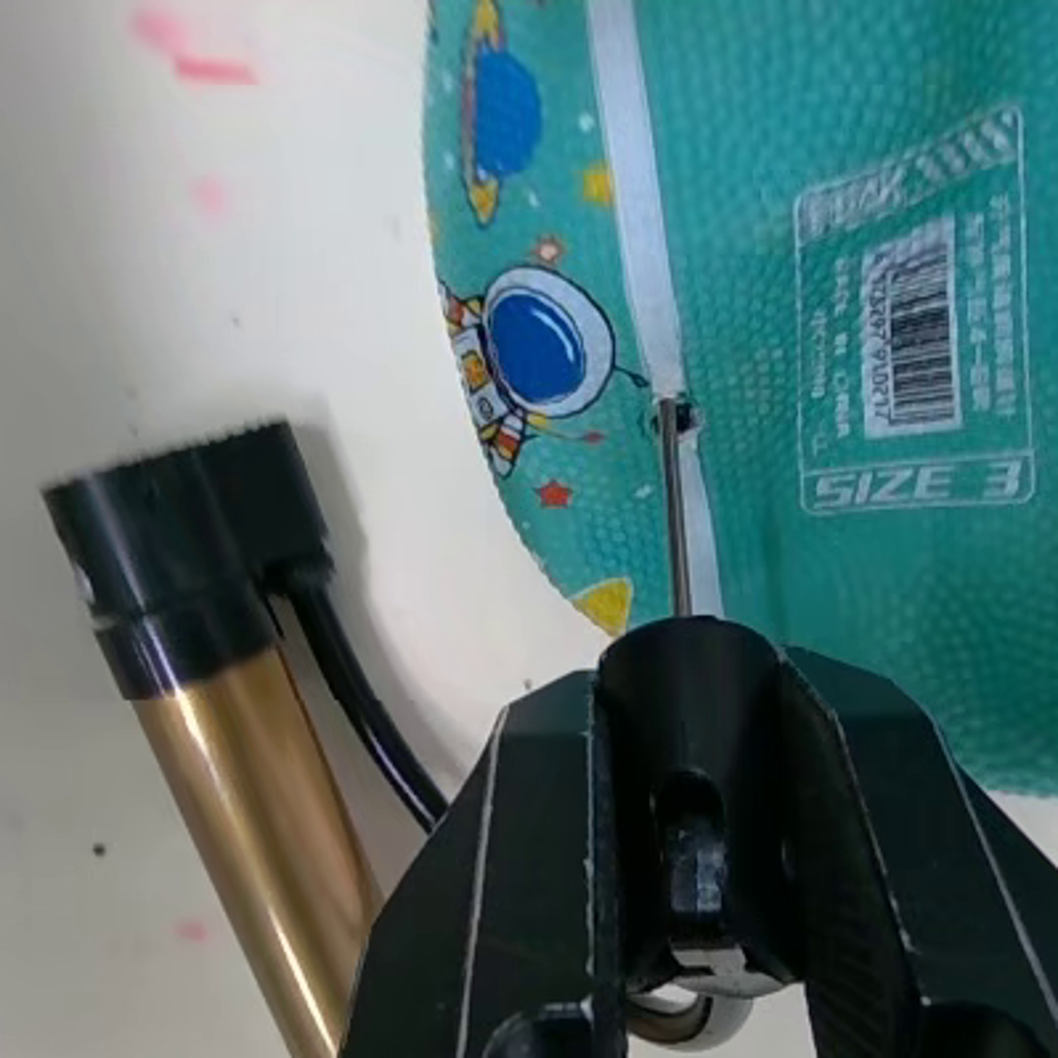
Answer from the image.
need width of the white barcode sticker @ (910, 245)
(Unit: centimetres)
About 3.0 cm

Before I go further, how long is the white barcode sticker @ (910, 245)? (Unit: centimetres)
About 4.5 cm

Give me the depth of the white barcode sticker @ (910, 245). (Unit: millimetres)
About 132 mm

